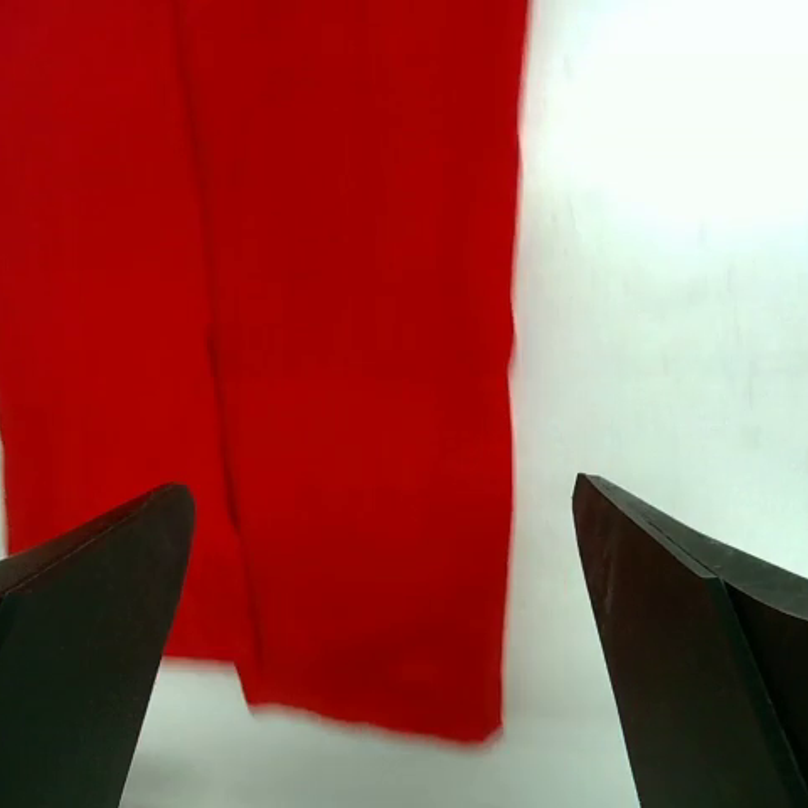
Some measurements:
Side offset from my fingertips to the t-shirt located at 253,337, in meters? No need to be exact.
Just about 0.06 meters to the left.
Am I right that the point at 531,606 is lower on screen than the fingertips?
Yes.
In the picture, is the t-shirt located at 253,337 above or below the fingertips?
In the picture, the t-shirt located at 253,337 is above the fingertips.
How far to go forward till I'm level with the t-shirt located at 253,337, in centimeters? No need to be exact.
The t-shirt located at 253,337 is 12 centimeters ahead.
